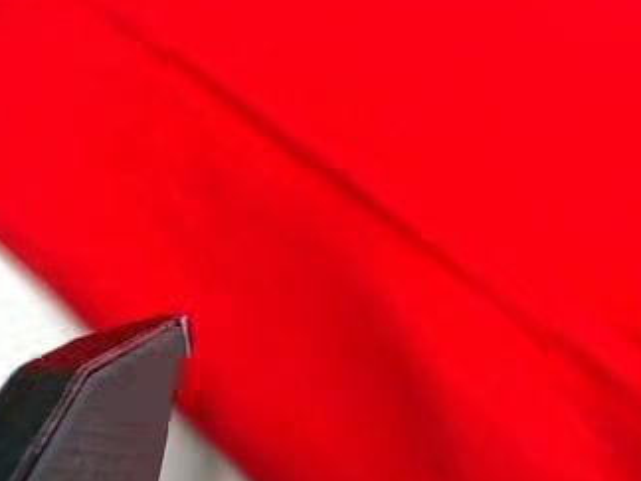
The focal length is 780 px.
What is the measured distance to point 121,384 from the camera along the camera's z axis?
0.083 m

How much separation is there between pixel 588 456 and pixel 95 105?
12.0 cm

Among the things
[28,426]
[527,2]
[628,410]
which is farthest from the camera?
[527,2]

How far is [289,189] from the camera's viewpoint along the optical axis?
148mm

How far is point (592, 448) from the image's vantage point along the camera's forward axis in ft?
0.370

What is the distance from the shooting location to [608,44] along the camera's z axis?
0.481 feet

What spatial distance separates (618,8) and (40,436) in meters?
0.133

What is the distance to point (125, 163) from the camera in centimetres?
16.1

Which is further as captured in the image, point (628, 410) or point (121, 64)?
point (121, 64)

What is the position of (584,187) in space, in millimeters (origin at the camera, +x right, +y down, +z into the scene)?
(47, -10, 135)

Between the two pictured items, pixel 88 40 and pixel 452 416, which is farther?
pixel 88 40

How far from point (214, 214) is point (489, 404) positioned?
63mm

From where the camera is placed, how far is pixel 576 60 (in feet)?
0.479

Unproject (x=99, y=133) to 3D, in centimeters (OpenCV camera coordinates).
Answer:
(-4.4, -2.2, 16.6)

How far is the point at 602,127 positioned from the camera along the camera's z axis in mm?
139

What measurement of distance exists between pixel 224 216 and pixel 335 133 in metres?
0.026

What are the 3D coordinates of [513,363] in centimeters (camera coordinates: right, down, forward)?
(3.1, 2.0, 12.2)

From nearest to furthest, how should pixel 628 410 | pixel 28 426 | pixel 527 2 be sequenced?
1. pixel 28 426
2. pixel 628 410
3. pixel 527 2

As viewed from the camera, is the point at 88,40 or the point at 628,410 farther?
the point at 88,40

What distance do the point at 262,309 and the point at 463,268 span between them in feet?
0.118

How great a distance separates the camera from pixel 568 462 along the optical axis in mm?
112

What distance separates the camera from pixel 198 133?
0.524 feet
